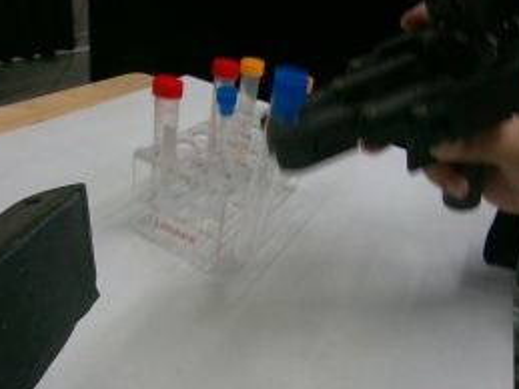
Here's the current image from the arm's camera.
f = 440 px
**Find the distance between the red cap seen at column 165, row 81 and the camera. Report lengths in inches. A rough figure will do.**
around 12 inches

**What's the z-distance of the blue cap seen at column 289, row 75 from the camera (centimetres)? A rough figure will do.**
around 20 centimetres

